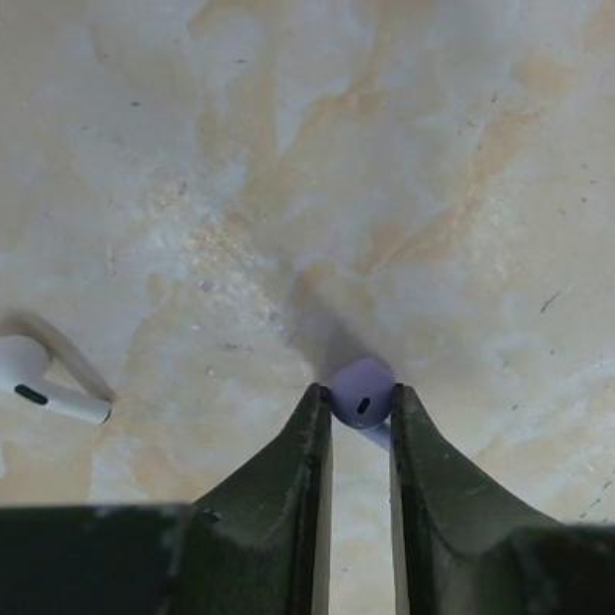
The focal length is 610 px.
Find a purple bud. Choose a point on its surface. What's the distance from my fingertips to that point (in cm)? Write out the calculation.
Where the fingertips would meet: at (365, 403), depth ~ 14.9 cm
Purple bud: at (361, 391), depth ~ 14.4 cm
Forward = object depth - fingertip depth = 14.4 - 14.9 = -0.5 cm
Right of the fingertips ~ -0.1 cm
Down from the fingertips ~ -0.3 cm
Straight-line distance = sqrt(forward**2 + right**2 + down**2) = sqrt((-0.5)**2 + (-0.1)**2 + (-0.3)**2) = 0.6 cm
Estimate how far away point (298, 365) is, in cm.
15.1
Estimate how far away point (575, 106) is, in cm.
12.0
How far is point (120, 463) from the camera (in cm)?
16.9
